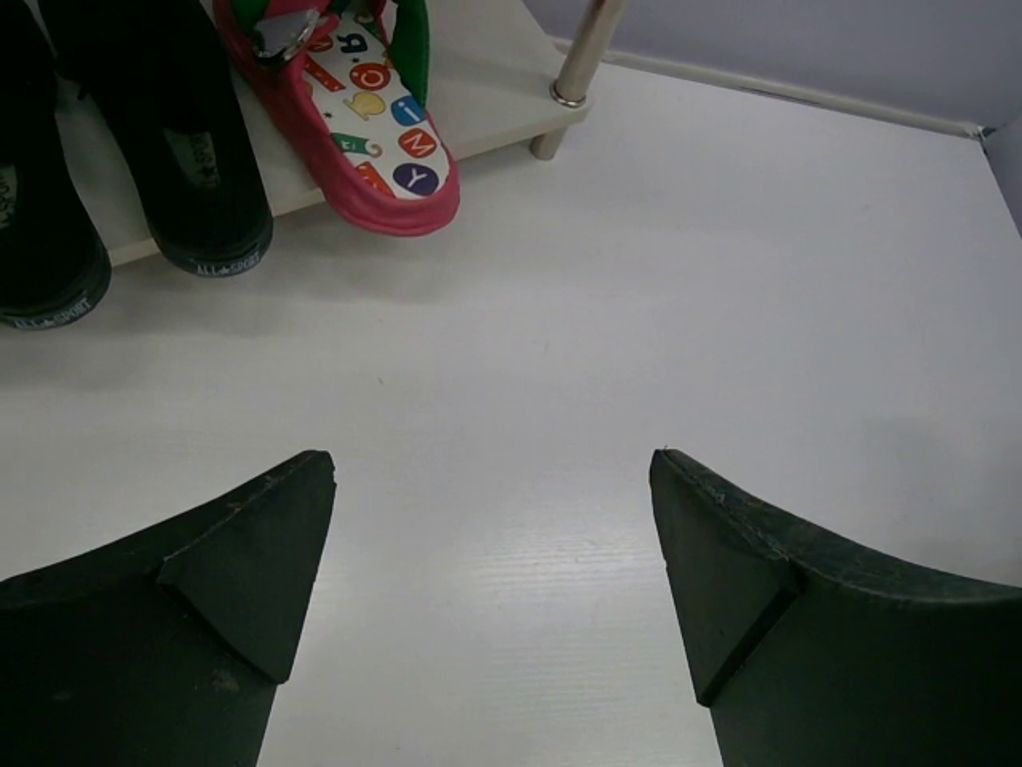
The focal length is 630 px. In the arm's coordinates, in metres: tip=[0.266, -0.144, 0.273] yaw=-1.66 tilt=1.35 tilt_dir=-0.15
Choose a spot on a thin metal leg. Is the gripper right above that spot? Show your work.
Thin metal leg: at (569, 88)
Where the gripper would land: (386, 601)
Error right in the picture ≈ 0.098 m
Error up in the picture ≈ 0.369 m
Picture right, in the arm's axes = (cos(yaw), sin(yaw)) = (cos(-1.66), sin(-1.66)) = (-0.089, -0.996)
Picture up, in the arm's axes = (-sin(yaw), cos(yaw)) = (0.996, -0.089)
Move = error right * picture right + error up * picture up = 0.098 * (-0.089, -0.996) + 0.369 * (0.996, -0.089) = (0.359, -0.130) m
New position = tip + move = (0.266, -0.144) + (0.359, -0.130) = (0.625, -0.274) m
Length of the move = sqrt(0.359^2 + (-0.130)^2) = 0.382 m
Lined up (within 0.02 m)? 0.382 >= 0.02, so no
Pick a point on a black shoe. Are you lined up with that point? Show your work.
Black shoe: at (147, 56)
Where the gripper would land: (386, 601)
Error right in the picture ≈ -0.168 m
Error up in the picture ≈ 0.270 m
Picture right, in the arm's axes = (cos(yaw), sin(yaw)) = (cos(-1.66), sin(-1.66)) = (-0.089, -0.996)
Picture up, in the arm's axes = (-sin(yaw), cos(yaw)) = (0.996, -0.089)
Move = error right * picture right + error up * picture up = -0.168 * (-0.089, -0.996) + 0.270 * (0.996, -0.089) = (0.284, 0.143) m
New position = tip + move = (0.266, -0.144) + (0.284, 0.143) = (0.550, -0.001) m
Length of the move = sqrt(0.284^2 + 0.143^2) = 0.318 m
Lined up (within 0.02 m)? 0.318 >= 0.02, so no
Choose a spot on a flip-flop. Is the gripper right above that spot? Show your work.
Flip-flop: at (339, 87)
Where the gripper would land: (386, 601)
Error right in the picture ≈ -0.065 m
Error up in the picture ≈ 0.293 m
Picture right, in the arm's axes = (cos(yaw), sin(yaw)) = (cos(-1.66), sin(-1.66)) = (-0.089, -0.996)
Picture up, in the arm's axes = (-sin(yaw), cos(yaw)) = (0.996, -0.089)
Move = error right * picture right + error up * picture up = -0.065 * (-0.089, -0.996) + 0.293 * (0.996, -0.089) = (0.298, 0.039) m
New position = tip + move = (0.266, -0.144) + (0.298, 0.039) = (0.564, -0.105) m
Length of the move = sqrt(0.298^2 + 0.039^2) = 0.301 m
Lined up (within 0.02 m)? 0.301 >= 0.02, so no
